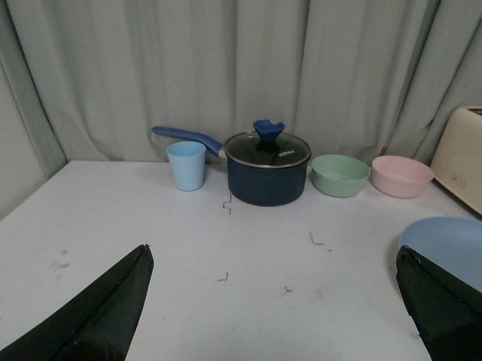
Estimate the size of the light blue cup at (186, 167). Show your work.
Physical span ≈ 10.2 cm
Opposite edges: (186, 141), (186, 190)
Span in the image = 190 - 141 = 49 px
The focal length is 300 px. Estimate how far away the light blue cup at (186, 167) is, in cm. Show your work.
Depth = focal length * physical span / span in the image = 300 * 10.2 / 49 = 62.4 cm
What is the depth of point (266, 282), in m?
0.422
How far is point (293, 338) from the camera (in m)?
0.349
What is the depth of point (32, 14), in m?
0.521
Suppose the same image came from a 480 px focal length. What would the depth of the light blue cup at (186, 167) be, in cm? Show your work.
Depth = focal length * physical span / span in the image = 480 * 10.2 / 49 = 99.9 cm
